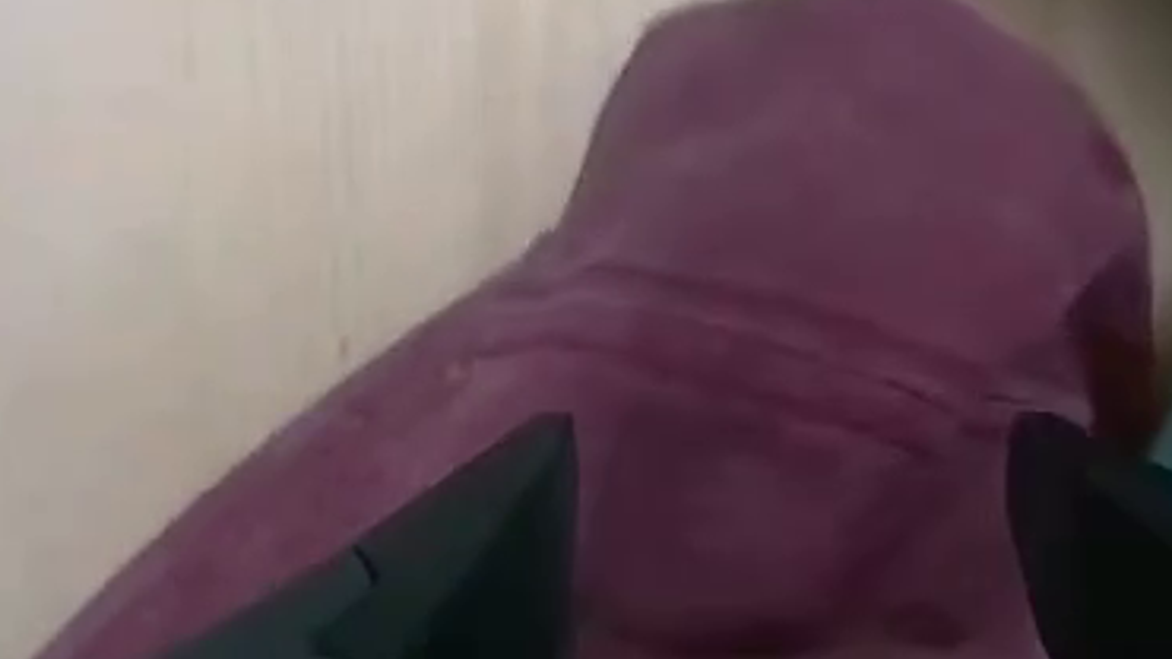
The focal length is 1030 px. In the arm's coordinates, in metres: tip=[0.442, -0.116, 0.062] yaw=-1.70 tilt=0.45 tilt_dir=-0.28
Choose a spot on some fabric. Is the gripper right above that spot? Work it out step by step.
Fabric: pixel (831, 280)
Where the gripper would land: (760, 464)
Gap right in the picture ≈ 0.008 m
Gap up in the picture ≈ 0.022 m
Picture right, in the arm's axes = (cos(yaw), sin(yaw)) = (cos(-1.70), sin(-1.70)) = (-0.129, -0.992)
Picture up, in the arm's axes = (-sin(yaw), cos(yaw)) = (0.992, -0.129)
Move = gap right × picture right + gap up × picture up = 0.008 × (-0.129, -0.992) + 0.022 × (0.992, -0.129) = (0.021, -0.011) m
Goal = tip + move = (0.442, -0.116) + (0.021, -0.011) = (0.463, -0.127) m
Distance to move = √(0.021² + (-0.011)²) = 0.024 m
Lined up (within 0.02 m)? 0.024 ≥ 0.02, so no
